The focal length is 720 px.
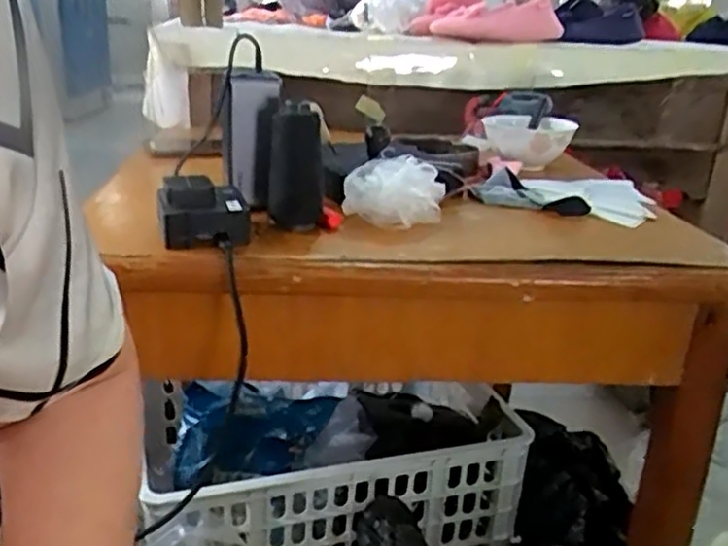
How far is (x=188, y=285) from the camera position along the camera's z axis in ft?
1.885

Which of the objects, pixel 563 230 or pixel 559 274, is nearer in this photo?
pixel 559 274

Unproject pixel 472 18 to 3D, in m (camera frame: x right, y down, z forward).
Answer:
(0.189, -0.442, 1.250)

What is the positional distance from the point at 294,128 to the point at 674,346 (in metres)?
0.377

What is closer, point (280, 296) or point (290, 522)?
point (280, 296)

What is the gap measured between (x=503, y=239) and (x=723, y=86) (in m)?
0.860

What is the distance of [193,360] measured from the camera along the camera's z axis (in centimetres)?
59.4

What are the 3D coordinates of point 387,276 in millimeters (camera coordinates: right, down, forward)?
(19, 3, 586)

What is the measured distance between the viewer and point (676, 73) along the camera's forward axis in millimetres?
1167

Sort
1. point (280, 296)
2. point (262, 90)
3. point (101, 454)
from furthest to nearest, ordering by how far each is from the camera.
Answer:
point (262, 90) → point (280, 296) → point (101, 454)

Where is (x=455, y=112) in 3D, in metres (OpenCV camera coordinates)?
(0.165, -0.291, 1.298)

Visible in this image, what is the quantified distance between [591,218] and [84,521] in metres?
0.579

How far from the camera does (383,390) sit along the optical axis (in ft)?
3.748

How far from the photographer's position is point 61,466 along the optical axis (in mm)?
327

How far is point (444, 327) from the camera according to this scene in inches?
24.54

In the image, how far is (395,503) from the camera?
80.9 centimetres

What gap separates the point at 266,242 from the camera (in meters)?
0.623

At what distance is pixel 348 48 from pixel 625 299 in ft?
2.361

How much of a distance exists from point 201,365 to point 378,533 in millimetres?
332

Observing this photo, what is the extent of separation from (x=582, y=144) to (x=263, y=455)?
882 mm

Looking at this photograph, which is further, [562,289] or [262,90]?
[262,90]

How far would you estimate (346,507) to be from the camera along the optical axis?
0.847 meters

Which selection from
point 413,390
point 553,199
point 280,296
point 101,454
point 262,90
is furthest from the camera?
point 413,390
